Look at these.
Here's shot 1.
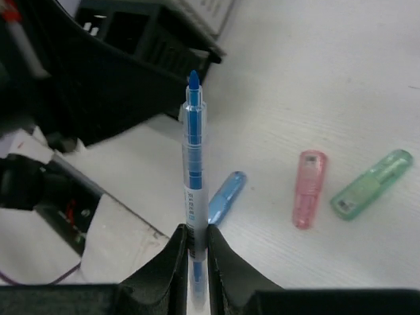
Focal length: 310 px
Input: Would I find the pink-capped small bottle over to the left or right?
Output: Right
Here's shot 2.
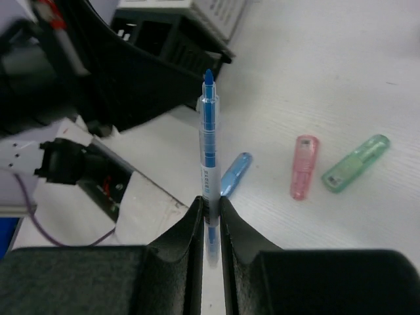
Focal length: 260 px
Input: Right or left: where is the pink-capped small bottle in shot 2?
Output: Right
